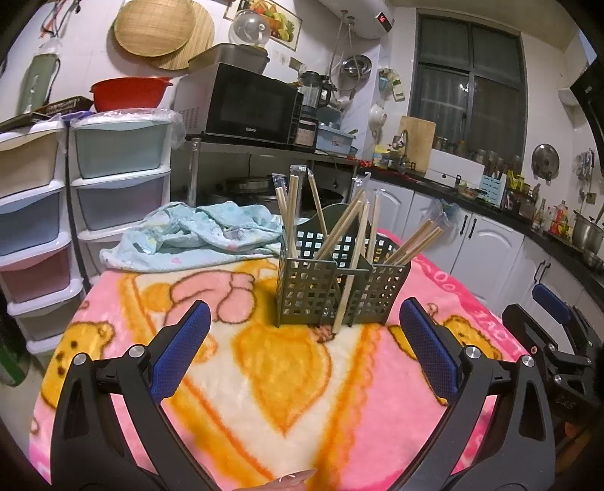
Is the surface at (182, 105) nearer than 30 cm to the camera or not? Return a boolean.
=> false
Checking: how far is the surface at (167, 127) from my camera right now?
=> 56.8 cm
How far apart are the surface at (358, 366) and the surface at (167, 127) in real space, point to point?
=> 76.7 cm
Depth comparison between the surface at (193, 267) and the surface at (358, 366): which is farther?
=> the surface at (193, 267)
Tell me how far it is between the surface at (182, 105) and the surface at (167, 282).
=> 74.9 cm
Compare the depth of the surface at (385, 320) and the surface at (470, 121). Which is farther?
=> the surface at (470, 121)
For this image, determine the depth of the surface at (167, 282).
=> 33.6 cm
